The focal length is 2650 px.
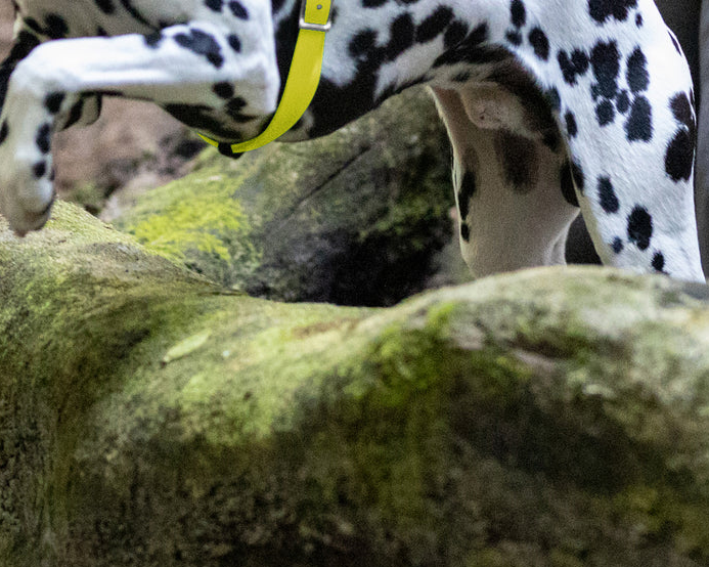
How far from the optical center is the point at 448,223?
8023 mm

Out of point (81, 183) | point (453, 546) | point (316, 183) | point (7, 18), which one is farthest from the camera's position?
point (7, 18)

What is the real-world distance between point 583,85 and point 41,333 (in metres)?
1.13

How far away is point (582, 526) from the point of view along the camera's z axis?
3087 mm

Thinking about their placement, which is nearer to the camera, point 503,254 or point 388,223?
point 503,254

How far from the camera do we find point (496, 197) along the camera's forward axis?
5596 millimetres

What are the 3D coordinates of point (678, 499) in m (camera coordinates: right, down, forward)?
(0.36, 0.24, 2.97)

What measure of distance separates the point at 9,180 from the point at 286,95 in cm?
65

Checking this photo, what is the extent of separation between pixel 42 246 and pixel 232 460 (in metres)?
1.54

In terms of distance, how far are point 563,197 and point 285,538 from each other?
6.75ft

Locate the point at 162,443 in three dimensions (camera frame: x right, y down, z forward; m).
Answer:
(-0.28, 0.23, 3.82)

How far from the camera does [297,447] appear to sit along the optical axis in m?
3.47

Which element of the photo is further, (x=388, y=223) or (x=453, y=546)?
(x=388, y=223)

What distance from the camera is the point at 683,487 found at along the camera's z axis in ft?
9.71

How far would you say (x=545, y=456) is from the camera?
310cm

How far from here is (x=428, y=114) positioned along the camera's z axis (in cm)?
794

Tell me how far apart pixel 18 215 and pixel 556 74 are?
51.5 inches

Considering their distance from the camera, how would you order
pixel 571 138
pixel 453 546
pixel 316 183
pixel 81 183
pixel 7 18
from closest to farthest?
pixel 453 546 < pixel 571 138 < pixel 316 183 < pixel 81 183 < pixel 7 18

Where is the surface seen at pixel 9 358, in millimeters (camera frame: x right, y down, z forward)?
(-594, 130, 4555)

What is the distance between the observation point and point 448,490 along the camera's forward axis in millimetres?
3203

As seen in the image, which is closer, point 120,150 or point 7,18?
point 120,150

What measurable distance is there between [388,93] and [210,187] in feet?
9.25

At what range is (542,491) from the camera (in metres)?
3.12
